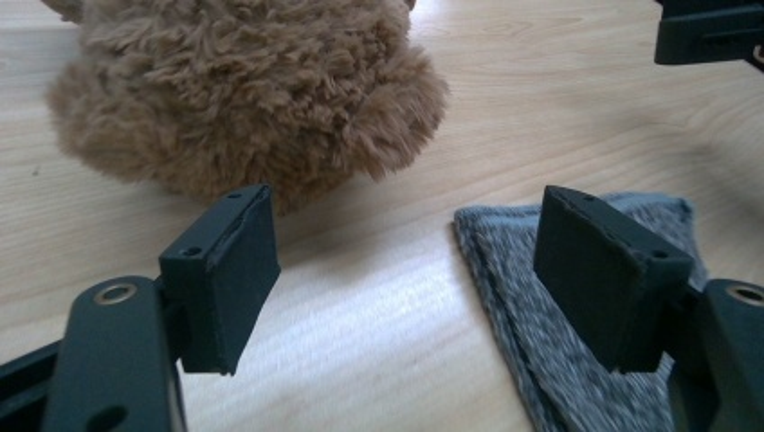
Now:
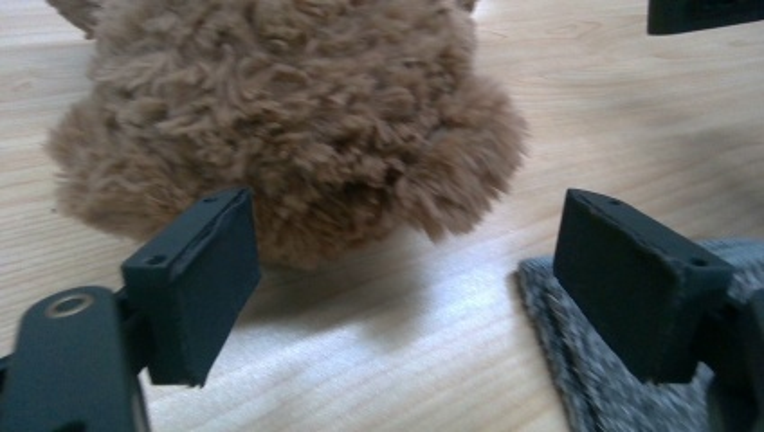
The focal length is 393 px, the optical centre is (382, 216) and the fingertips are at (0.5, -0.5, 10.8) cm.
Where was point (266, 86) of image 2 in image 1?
[234, 44]
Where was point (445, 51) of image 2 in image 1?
[379, 24]
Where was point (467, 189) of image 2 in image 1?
[398, 131]
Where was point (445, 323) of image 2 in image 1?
[392, 261]
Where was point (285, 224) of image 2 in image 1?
[251, 162]
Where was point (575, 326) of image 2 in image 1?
[497, 255]
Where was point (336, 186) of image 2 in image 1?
[293, 130]
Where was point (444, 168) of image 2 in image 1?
[379, 113]
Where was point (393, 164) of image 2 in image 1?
[339, 112]
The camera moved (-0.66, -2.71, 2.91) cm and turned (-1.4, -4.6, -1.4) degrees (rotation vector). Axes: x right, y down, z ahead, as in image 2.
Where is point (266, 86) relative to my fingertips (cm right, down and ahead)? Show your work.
Match in image 1: (234, 44)
Lens distortion: small
With the camera's turn undone = (234, 44) rotated by (1.4, 4.6, 1.4) degrees = (272, 34)
Disparity in y = 34 − 86 = -52 px
Pixels from centre = 34 − 216 = -182 px
Depth = (focal length × move down − pixels from centre × move ahead) / disparity = (393 × (-2.71) − (-182) × 2.91) / (-52) = (-1065.03 − (-529.62)) / (-52) = -535.41 / (-52) = 10.3 cm
Right of the camera = (x − centre x) × depth / focal length = (266 − 382) × 10.3 / 393 = -3.0 cm
Down from the camera = (y − centre y) × depth / focal length = (86 − 216) × 10.3 / 393 = -3.4 cm
Offset = (right, down, depth) − fingertips = (-3.0, -3.4, 10.3) − (0.5, -0.5, 10.8) = (-3.5, -2.9, -0.5) cm
Is that point where the fingertips would close? no
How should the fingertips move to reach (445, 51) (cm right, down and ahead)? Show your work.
Match in image 1: (379, 24)
Lens distortion: small
With the camera's turn undone = (379, 24) rotated by (1.4, 4.6, 1.4) degrees = (416, 12)
Disparity in y = 12 − 51 = -39 px
Pixels from centre = 12 − 216 = -204 px
Depth = (focal length × move down − pixels from centre × move ahead) / disparity = (393 × (-2.71) − (-204) × 2.91) / (-39) = (-1065.03 − (-593.64)) / (-39) = -471.39 / (-39) = 12.1 cm
Right of the camera = (x − centre x) × depth / focal length = (445 − 382) × 12.1 / 393 = 1.9 cm
Down from the camera = (y − centre y) × depth / focal length = (51 − 216) × 12.1 / 393 = -5.1 cm
Offset = (right, down, depth) − fingertips = (1.9, -5.1, 12.1) − (0.5, -0.5, 10.8) = (1.4, -4.6, 1.3) cm
Is that point where the fingertips would close? no
